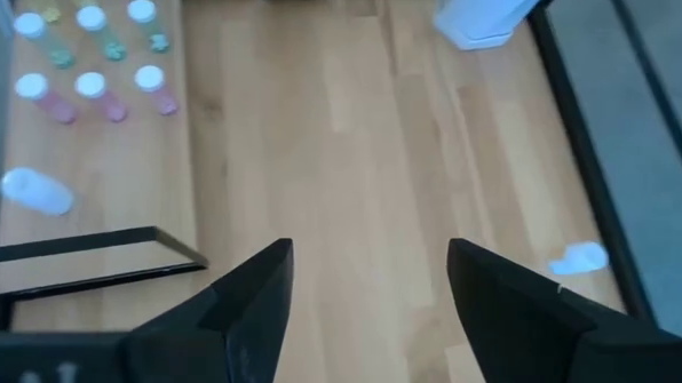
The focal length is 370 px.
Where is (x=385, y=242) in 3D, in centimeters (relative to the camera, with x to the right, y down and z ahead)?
(5.4, 6.4, 46.1)

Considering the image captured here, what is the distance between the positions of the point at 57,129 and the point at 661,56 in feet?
7.479

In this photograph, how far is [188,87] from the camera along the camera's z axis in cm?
49.4

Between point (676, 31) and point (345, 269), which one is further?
point (676, 31)

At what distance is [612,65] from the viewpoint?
1659 millimetres

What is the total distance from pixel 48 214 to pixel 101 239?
0.187m

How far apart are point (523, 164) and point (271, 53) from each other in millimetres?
387

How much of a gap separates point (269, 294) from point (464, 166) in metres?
0.465

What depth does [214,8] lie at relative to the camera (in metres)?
0.538

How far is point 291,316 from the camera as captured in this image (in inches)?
16.59

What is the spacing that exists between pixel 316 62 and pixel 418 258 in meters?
0.307

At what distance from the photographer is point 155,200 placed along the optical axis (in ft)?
1.307

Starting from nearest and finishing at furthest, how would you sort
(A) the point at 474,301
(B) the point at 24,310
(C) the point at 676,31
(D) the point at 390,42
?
1. (A) the point at 474,301
2. (B) the point at 24,310
3. (D) the point at 390,42
4. (C) the point at 676,31

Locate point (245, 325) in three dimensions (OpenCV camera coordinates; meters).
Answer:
(-0.018, 0.025, 0.068)

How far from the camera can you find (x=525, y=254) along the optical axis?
477mm

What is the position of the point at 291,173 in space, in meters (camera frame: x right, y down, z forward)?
(-0.064, -0.024, 0.475)

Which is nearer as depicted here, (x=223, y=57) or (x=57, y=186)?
(x=57, y=186)

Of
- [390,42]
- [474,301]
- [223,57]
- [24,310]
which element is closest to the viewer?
[474,301]

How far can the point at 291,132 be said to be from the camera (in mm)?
493

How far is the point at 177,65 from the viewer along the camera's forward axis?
0.452m

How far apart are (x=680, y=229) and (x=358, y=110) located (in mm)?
1609

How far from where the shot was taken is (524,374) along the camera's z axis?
0.072 m

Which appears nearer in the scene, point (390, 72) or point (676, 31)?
point (390, 72)
